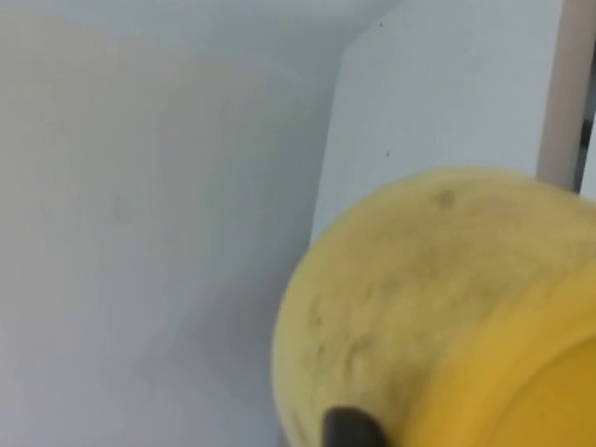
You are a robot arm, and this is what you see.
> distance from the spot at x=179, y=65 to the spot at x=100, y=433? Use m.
0.57 m.
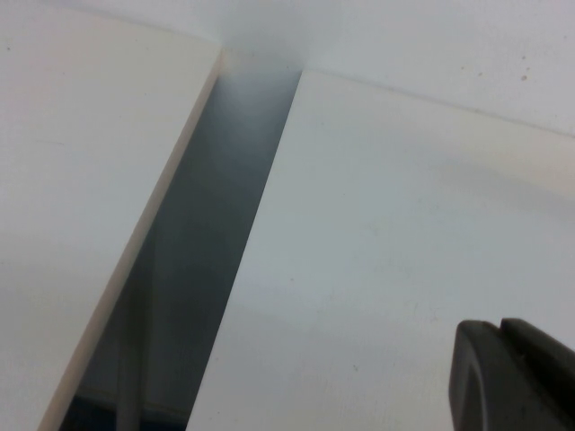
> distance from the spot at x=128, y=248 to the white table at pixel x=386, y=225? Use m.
0.18 m.
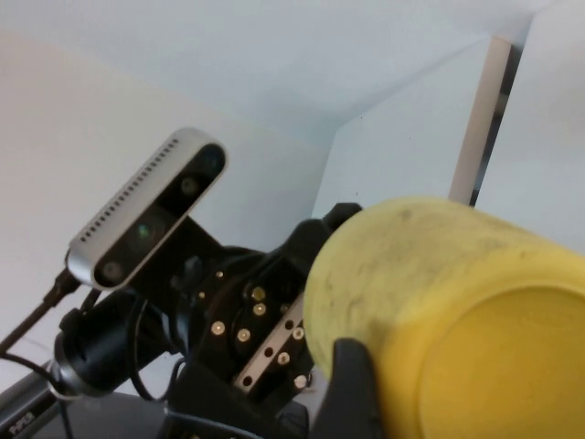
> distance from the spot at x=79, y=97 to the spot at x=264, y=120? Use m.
0.43 m.
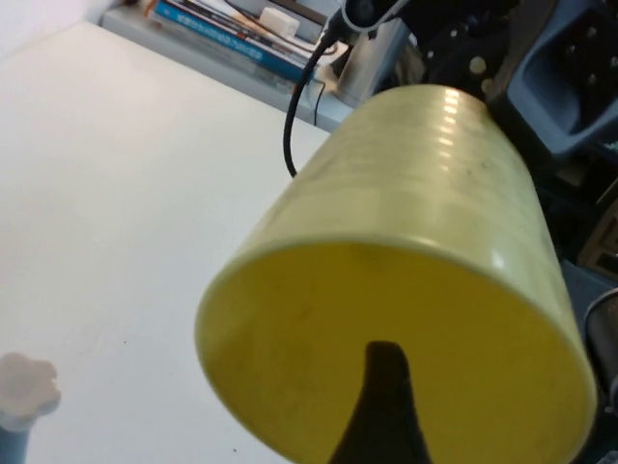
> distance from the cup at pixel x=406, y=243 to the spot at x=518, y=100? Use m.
0.11 m.
